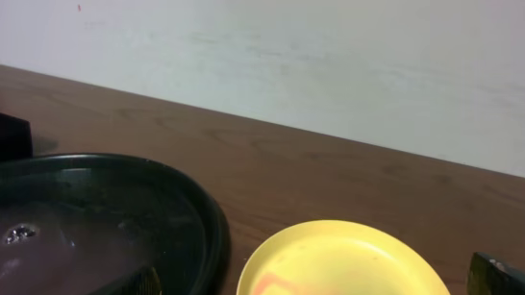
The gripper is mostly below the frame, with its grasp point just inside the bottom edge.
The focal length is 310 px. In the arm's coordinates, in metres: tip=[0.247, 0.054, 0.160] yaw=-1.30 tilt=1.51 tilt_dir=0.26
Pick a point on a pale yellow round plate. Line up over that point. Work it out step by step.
Pale yellow round plate: pixel (355, 266)
Spot straight below the gripper: below the picture
Offset right in the picture ≈ 0.069 m
Offset up in the picture ≈ 0.165 m
Picture right, in the arm's axes = (cos(yaw), sin(yaw)) = (cos(-1.30), sin(-1.30)) = (0.267, -0.964)
Picture up, in the arm's axes = (-sin(yaw), cos(yaw)) = (0.964, 0.267)
Move = offset right * picture right + offset up * picture up = 0.069 * (0.267, -0.964) + 0.165 * (0.964, 0.267) = (0.177, -0.022) m
Goal = tip + move = (0.247, 0.054) + (0.177, -0.022) = (0.424, 0.032) m
Distance to move = sqrt(0.177^2 + (-0.022)^2) = 0.178 m
Already lined up (within 0.02 m)? 0.178 >= 0.02, so no
